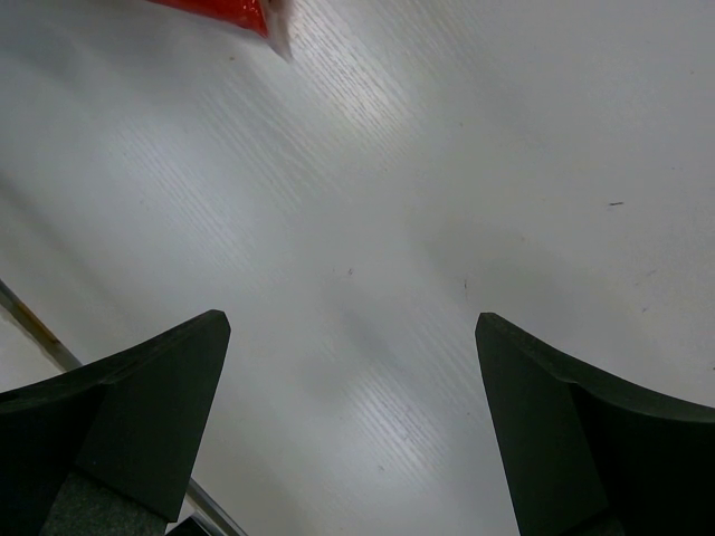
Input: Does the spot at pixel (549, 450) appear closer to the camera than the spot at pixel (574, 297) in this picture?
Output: yes
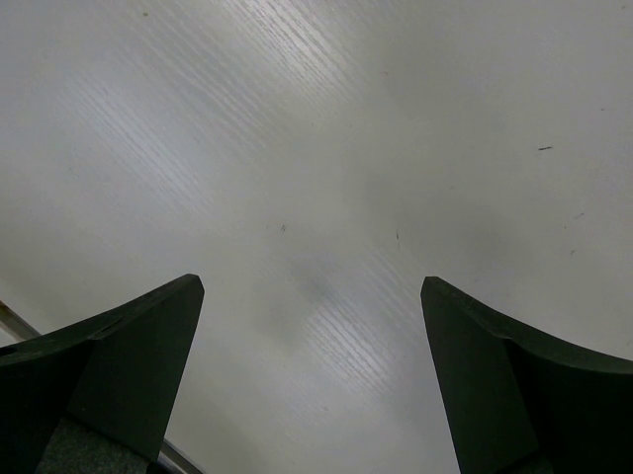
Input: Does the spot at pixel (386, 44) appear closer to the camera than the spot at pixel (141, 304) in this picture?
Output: no
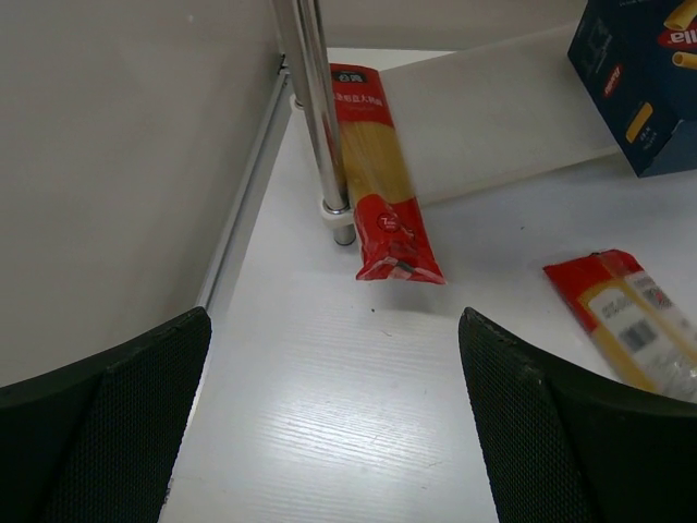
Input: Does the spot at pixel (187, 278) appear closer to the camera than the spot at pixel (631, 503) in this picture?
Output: no
